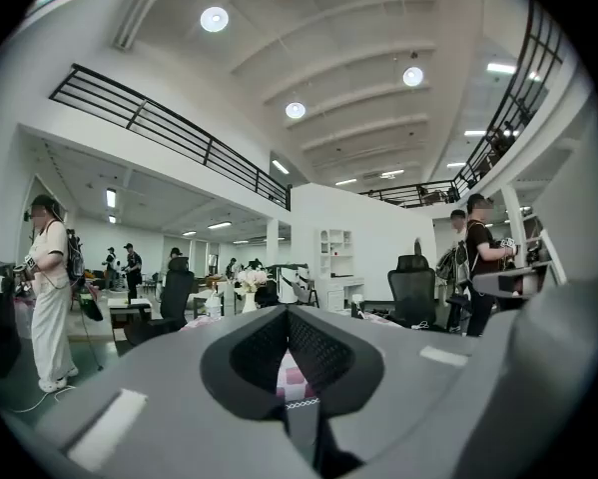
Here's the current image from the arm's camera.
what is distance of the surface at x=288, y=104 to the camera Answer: 386 cm
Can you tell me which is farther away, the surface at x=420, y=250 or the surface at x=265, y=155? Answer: The surface at x=265, y=155
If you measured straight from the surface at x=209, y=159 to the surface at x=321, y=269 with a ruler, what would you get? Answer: 339 cm
